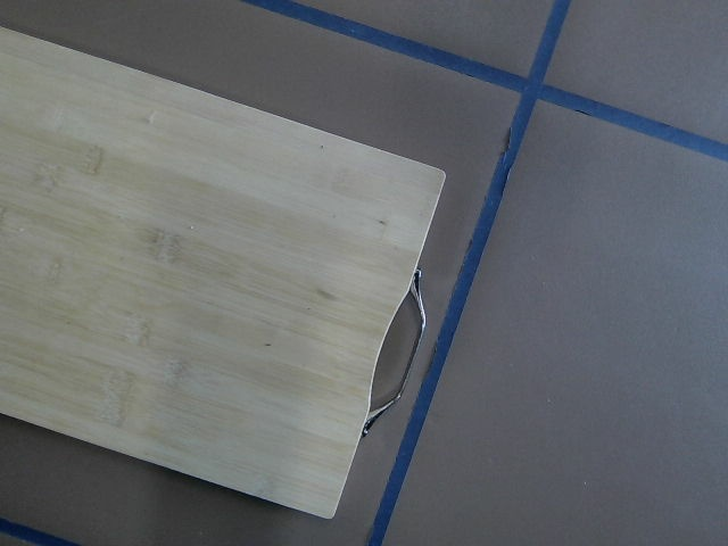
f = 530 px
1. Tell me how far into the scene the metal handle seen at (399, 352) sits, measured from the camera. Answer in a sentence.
I'd say 0.347 meters.
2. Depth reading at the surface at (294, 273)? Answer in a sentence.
I'd say 0.334 meters.
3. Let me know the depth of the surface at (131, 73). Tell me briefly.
Around 0.334 meters.
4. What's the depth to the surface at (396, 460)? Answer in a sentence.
It's about 0.352 meters away.
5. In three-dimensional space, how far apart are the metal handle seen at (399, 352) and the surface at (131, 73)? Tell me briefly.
~0.248 meters
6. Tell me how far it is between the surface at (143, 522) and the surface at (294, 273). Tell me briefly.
Roughly 0.198 meters.
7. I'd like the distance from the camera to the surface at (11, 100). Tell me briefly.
About 0.333 meters from the camera.
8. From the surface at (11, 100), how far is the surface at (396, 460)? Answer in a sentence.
I'd say 0.341 meters.
